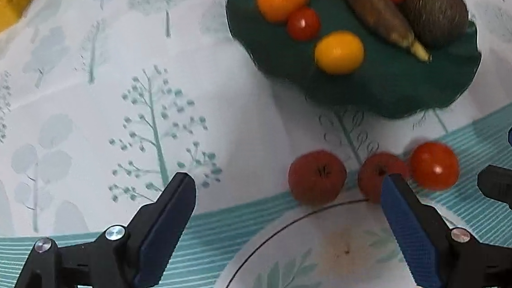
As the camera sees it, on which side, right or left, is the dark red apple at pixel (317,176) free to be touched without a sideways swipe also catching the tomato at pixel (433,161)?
left

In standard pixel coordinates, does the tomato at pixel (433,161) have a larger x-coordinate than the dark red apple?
yes

